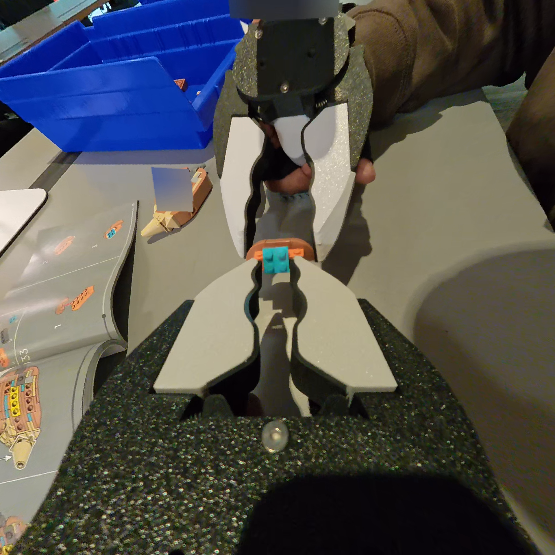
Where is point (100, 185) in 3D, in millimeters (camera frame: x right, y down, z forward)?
(-244, -128, 322)

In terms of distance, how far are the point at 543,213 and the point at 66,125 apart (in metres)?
0.554

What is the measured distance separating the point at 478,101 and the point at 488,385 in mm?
312

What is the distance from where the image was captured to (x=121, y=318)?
0.682 feet

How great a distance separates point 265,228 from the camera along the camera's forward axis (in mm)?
230

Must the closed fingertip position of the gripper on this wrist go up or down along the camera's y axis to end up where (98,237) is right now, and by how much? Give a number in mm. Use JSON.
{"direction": "up", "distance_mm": 36}

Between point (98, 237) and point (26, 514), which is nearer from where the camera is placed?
point (26, 514)

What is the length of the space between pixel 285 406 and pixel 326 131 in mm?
173

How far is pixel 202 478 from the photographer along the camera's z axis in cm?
4.4

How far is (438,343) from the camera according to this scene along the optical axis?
154 millimetres

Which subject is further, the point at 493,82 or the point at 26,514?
the point at 493,82

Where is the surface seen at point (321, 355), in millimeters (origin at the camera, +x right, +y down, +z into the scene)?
(14, 24, 72)

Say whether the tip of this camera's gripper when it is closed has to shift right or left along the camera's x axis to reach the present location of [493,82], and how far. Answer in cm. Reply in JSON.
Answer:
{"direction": "right", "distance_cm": 25.0}

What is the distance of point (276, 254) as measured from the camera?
142 millimetres

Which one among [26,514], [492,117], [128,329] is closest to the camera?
[26,514]

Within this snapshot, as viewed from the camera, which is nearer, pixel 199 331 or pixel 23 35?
pixel 199 331

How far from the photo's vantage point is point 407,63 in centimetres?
21.6

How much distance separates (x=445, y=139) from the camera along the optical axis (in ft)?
0.805

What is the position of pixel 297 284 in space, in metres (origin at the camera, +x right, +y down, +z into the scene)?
(0.009, 0.003, 0.103)

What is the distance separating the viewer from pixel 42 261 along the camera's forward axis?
259 mm

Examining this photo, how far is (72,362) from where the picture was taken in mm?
160

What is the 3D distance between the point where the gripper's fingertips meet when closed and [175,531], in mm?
119

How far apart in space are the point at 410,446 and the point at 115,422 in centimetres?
6.7

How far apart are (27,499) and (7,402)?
58 millimetres

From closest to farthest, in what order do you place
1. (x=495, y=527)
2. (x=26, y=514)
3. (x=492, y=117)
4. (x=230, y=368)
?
1. (x=495, y=527)
2. (x=230, y=368)
3. (x=26, y=514)
4. (x=492, y=117)

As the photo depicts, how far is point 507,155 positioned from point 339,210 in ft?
0.696

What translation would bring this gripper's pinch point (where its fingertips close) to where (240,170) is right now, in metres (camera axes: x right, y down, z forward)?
(-0.024, -0.061, 0.009)
